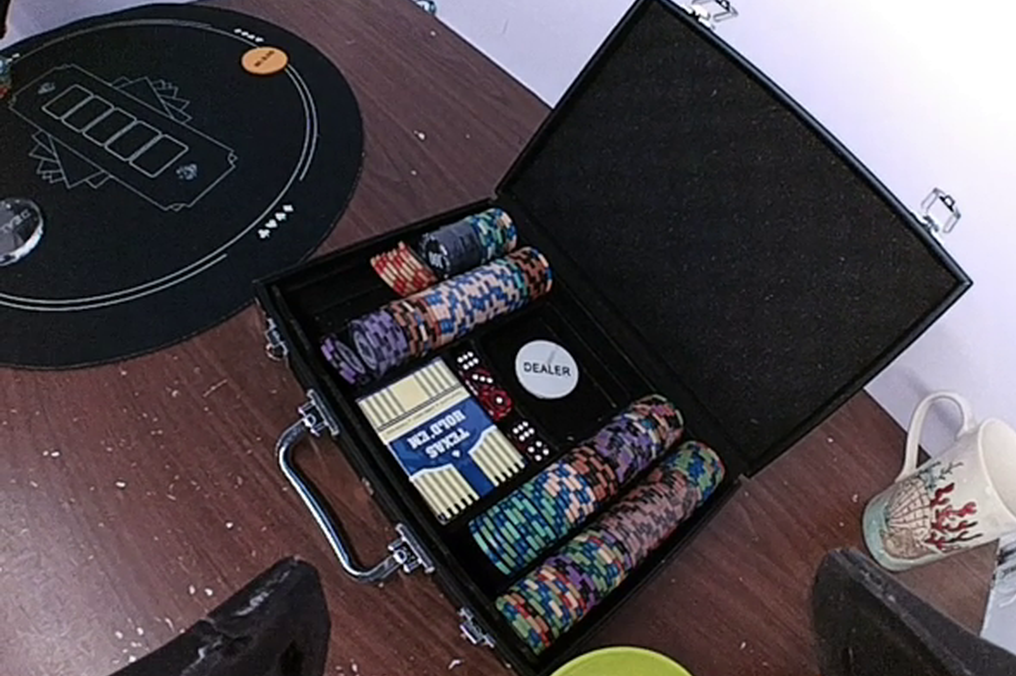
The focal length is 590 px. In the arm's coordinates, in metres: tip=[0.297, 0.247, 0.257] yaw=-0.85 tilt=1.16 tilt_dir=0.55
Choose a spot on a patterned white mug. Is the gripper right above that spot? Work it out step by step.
Patterned white mug: pixel (975, 494)
Spot straight below the gripper: (409, 665)
Offset right in the image: about 0.364 m
Offset up in the image: about 0.081 m
Image right, in the arm's axes = (cos(yaw), sin(yaw)) = (cos(-0.85), sin(-0.85)) = (0.660, -0.751)
Image up, in the arm's axes = (-sin(yaw), cos(yaw)) = (0.751, 0.660)
Move = offset right * image right + offset up * image up = 0.364 * (0.660, -0.751) + 0.081 * (0.751, 0.660) = (0.301, -0.220) m
New position = tip + move = (0.297, 0.247) + (0.301, -0.220) = (0.598, 0.027) m
Distance to move = sqrt(0.301^2 + (-0.220)^2) = 0.373 m
Lined up (within 0.02 m)? 0.373 >= 0.02, so no
